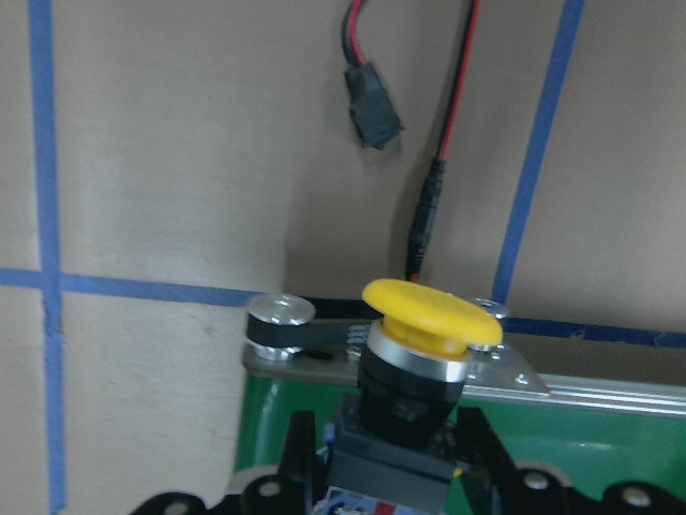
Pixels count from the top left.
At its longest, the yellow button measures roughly 4 cm.
